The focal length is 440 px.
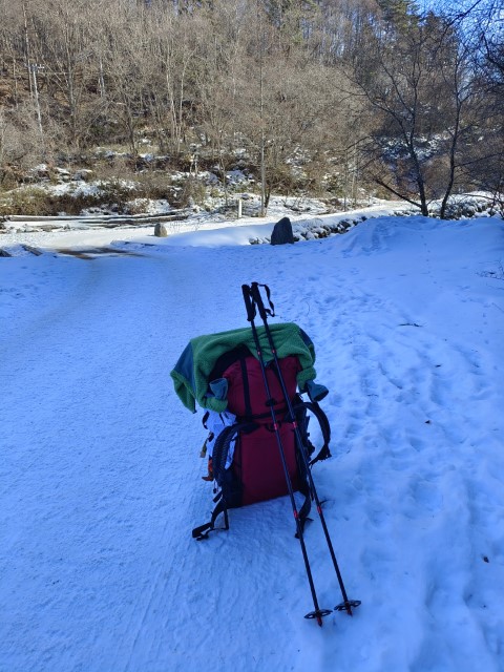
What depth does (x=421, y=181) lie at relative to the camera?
50.8 ft

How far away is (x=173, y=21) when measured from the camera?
126ft

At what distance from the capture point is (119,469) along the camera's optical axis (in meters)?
3.21

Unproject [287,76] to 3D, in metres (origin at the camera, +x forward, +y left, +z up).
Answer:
(33.34, -2.67, 19.76)

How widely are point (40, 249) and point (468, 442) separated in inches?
642

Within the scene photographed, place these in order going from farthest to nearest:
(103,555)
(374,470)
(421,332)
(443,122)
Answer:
(443,122)
(421,332)
(374,470)
(103,555)

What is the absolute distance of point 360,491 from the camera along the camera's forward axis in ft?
9.46

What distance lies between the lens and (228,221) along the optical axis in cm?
2577

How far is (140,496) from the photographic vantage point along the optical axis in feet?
9.64

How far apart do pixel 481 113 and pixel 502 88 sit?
2.81 meters

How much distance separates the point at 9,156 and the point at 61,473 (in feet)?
112

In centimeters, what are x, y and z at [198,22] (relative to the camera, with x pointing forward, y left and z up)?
(3850, 466, 2752)

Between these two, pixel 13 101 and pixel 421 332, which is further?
pixel 13 101

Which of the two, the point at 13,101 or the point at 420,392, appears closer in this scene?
the point at 420,392

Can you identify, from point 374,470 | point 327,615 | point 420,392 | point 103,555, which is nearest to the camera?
point 327,615

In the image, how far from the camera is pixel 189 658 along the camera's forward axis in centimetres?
194

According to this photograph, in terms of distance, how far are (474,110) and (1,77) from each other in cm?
4332

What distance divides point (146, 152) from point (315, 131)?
14.0 meters

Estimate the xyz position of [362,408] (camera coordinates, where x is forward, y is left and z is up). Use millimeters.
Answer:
(3973, -1004, -661)

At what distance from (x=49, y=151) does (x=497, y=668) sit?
3853 centimetres

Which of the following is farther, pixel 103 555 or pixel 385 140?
pixel 385 140

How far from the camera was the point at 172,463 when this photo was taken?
331 cm

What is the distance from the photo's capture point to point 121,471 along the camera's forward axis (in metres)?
3.19
